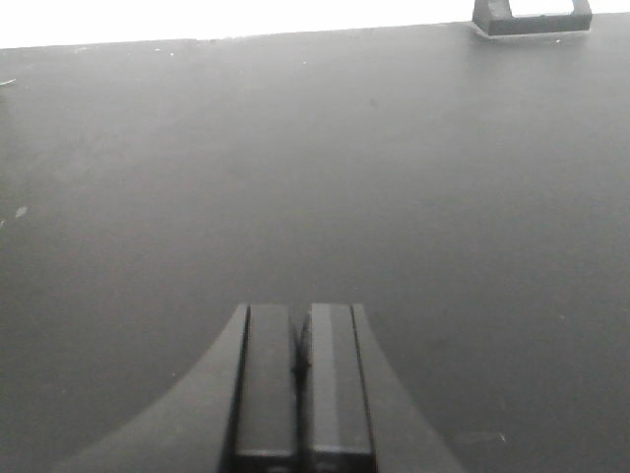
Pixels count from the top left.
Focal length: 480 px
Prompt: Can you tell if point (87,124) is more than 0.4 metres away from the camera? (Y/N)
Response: Y.

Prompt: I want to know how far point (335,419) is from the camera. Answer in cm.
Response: ~7.8 centimetres.

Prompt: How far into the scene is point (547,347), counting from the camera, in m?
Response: ~0.268 metres.

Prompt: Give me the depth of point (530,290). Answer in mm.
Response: ~273 millimetres.

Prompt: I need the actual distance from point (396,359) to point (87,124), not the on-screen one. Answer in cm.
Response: ~41.7 centimetres.

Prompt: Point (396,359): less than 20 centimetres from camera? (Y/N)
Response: N.

